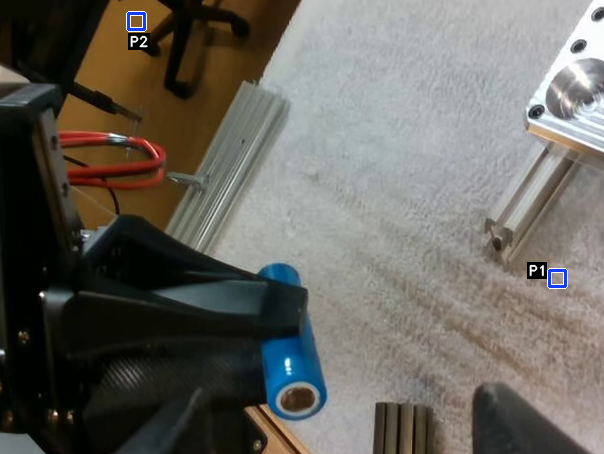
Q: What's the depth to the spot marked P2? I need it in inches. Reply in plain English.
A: The camera depth at the spot marked P2 is 107.0 inches.
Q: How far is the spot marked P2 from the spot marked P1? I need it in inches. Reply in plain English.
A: The actual distance between the spot marked P2 and the spot marked P1 is close to 102.4 inches.
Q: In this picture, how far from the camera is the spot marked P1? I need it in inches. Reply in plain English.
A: The distance between the camera and the spot marked P1 comes out to 16.6 inches.
